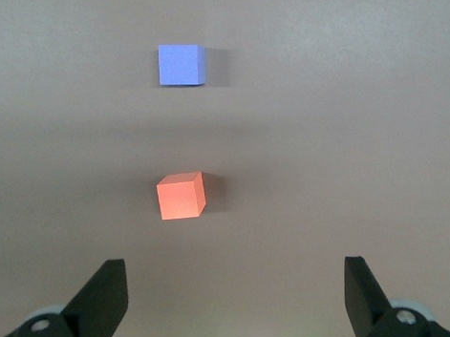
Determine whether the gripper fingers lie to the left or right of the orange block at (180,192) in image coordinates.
right
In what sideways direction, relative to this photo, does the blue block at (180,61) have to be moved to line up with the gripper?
right
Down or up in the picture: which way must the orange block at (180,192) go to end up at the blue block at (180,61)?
up
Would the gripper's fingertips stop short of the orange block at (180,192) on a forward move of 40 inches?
no
